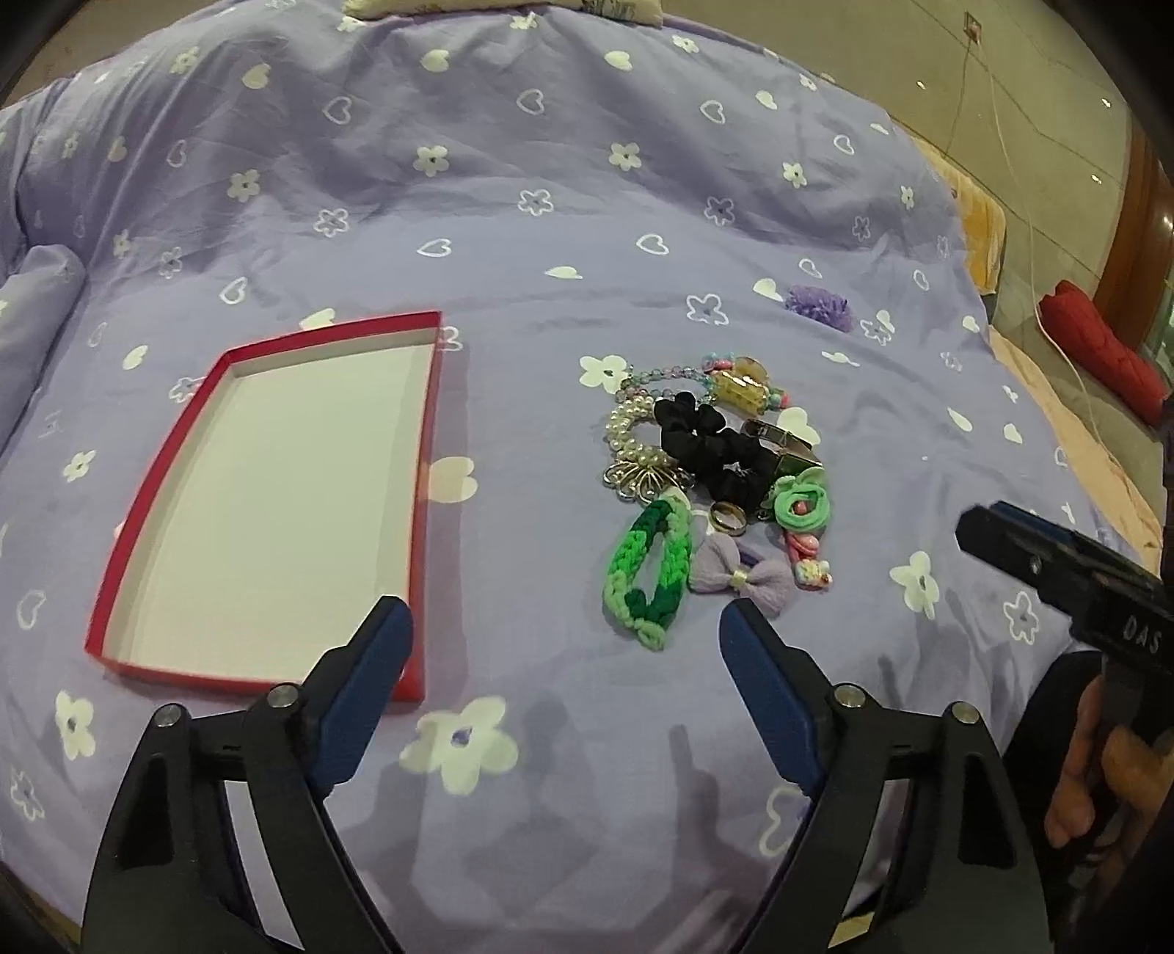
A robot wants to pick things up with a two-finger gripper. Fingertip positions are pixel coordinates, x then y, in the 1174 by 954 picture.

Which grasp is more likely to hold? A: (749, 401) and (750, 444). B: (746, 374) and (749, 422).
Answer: B

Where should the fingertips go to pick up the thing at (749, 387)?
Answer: [[689, 374], [790, 415]]

